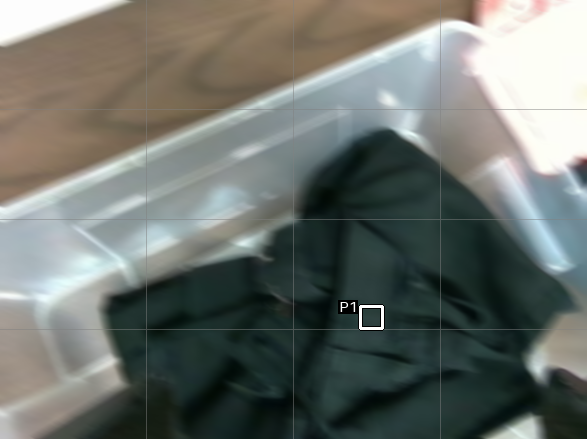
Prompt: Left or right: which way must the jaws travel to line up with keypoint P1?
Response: right

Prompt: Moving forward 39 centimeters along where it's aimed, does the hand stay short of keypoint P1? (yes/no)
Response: no

